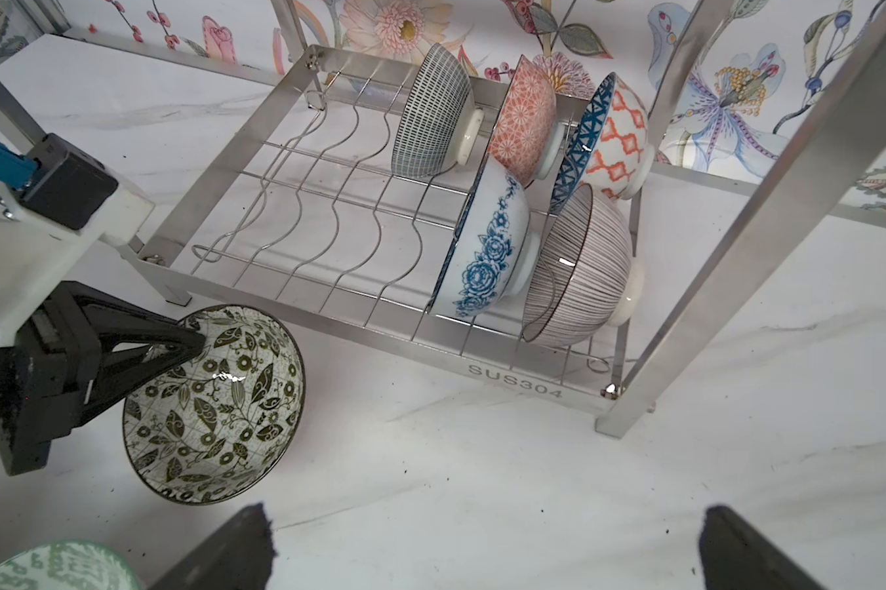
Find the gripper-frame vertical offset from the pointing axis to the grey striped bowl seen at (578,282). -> 3.1 centimeters down
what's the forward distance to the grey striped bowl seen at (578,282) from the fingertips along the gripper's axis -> 17.1 centimeters
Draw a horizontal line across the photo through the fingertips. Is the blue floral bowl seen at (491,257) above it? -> yes
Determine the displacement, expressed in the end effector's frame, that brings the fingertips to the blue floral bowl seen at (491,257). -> 0.9 centimeters to the right, 2.6 centimeters down, 19.2 centimeters forward
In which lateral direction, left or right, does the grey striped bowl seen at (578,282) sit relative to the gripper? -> right
